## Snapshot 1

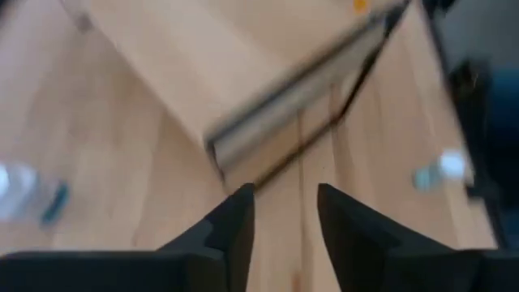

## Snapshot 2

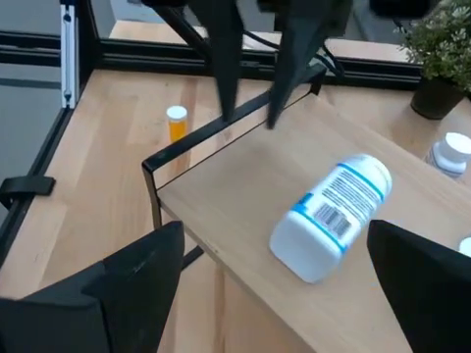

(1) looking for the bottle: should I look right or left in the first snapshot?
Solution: left
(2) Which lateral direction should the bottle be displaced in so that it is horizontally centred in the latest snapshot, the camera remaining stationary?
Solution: left
